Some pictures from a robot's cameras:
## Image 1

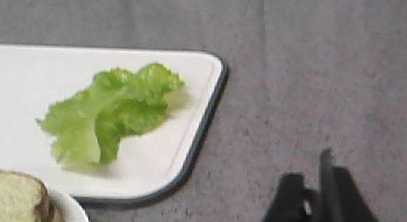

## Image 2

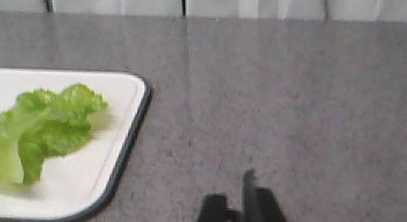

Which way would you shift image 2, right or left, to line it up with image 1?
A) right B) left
A)
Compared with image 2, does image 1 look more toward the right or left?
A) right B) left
B)
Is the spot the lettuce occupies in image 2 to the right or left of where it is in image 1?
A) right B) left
B)
